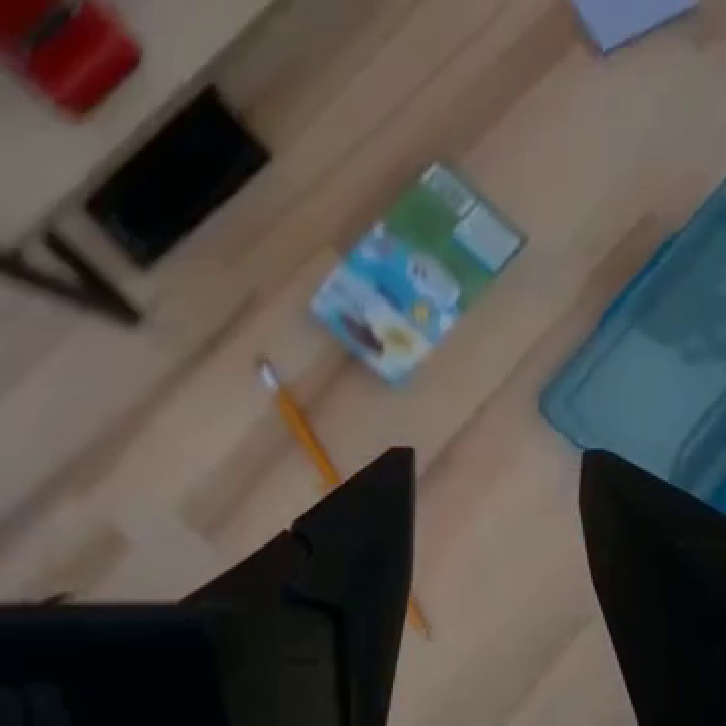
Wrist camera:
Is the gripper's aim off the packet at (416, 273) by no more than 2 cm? No.
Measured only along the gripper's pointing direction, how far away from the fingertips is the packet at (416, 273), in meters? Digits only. 0.269
